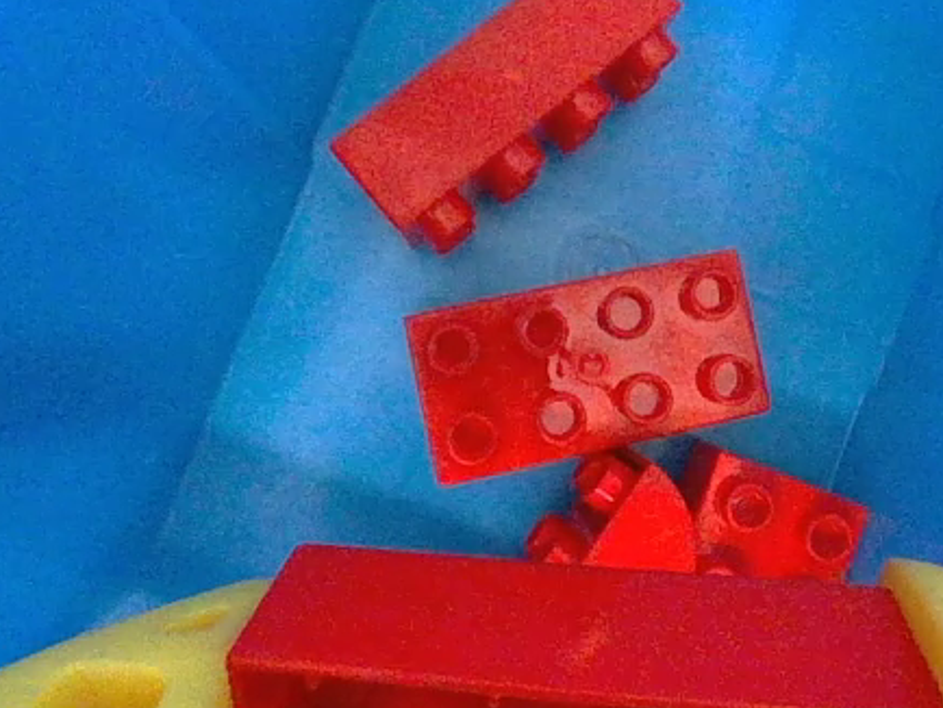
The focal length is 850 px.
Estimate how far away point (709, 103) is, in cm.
18.2
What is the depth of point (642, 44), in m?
0.152
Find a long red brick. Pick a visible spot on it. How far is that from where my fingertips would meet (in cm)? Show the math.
Where the fingertips would meet: at (575, 624), depth ≈ 9.3 cm
Long red brick: at (585, 669), depth ≈ 6.7 cm
Ahead = object depth − fingertip depth = 6.7 − 9.3 = -2.6 cm
Right of the fingertips ≈ 0.1 cm
Down from the fingertips ≈ -0.6 cm
Distance = √(ahead² + right² + down²) = √((-2.6)² + 0.1² + (-0.6)²) = 2.7 cm
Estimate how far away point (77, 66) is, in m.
0.086
